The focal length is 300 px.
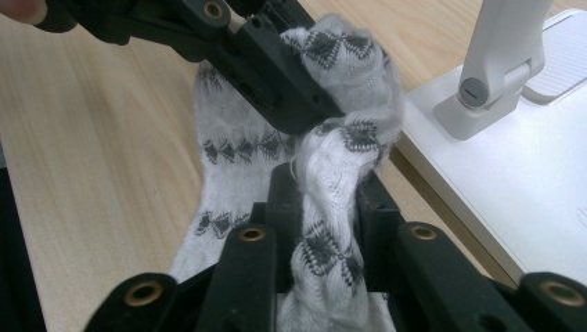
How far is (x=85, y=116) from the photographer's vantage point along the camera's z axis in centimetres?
16.7

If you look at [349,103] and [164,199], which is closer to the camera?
[349,103]

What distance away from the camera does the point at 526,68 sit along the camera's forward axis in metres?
0.133

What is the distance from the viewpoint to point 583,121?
0.158m

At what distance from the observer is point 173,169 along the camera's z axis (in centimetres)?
15.5

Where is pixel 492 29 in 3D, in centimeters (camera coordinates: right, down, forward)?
(7.6, -5.2, 11.4)

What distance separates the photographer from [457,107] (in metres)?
0.143

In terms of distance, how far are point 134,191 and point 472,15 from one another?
0.254m

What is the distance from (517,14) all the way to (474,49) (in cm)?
1.7

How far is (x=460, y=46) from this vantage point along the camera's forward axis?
0.672 ft

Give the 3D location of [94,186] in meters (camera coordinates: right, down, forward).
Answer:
(-0.099, 0.010, 0.149)

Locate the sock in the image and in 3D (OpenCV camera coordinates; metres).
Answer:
(236,148), at (-0.023, -0.007, 0.121)

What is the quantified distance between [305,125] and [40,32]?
21.2 cm

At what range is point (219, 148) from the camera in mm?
126

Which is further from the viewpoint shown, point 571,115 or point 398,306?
point 571,115

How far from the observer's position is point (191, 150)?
16.0 cm

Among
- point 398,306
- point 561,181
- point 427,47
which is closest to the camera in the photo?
point 398,306

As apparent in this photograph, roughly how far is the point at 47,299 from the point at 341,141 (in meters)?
0.141
